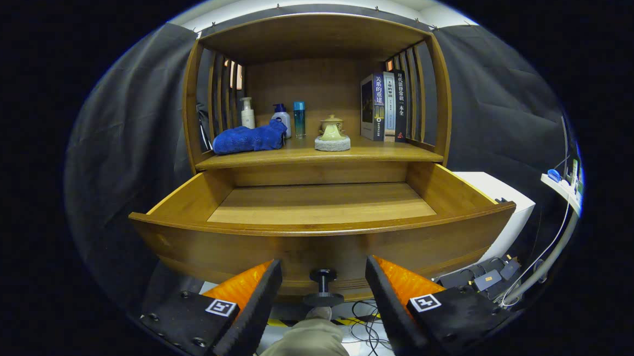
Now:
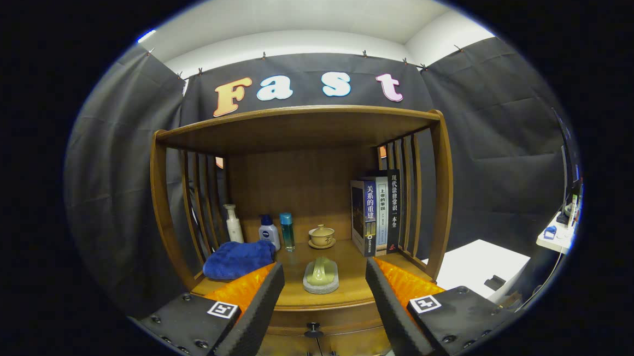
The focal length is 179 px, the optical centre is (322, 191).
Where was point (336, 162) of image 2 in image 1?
[348, 69]
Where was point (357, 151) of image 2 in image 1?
[366, 63]
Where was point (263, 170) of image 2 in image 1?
[279, 73]
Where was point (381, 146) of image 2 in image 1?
[388, 61]
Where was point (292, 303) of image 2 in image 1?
[302, 156]
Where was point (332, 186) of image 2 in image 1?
[343, 87]
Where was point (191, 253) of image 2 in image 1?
hidden
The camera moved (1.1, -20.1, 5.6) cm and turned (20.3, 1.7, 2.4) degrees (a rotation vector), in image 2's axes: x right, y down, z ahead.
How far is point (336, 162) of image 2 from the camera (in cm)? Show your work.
Same point in image 1: (348, 69)
Lens distortion: too large to triangulate
Depth by eye ~ 60.0 cm
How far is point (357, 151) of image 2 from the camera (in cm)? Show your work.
Same point in image 1: (366, 63)
Lens distortion: too large to triangulate
Depth by eye ~ 60.2 cm
